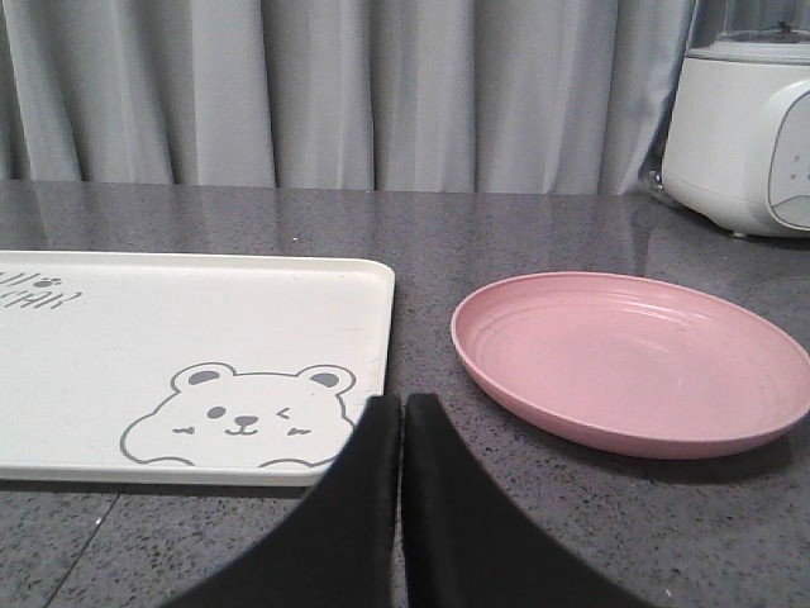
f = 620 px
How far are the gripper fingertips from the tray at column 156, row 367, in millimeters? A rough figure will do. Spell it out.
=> Two hundred ninety-three millimetres.
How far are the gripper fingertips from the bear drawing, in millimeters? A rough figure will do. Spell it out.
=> Two hundred twenty-seven millimetres.
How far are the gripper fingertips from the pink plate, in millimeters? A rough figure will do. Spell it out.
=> Two hundred ninety millimetres.
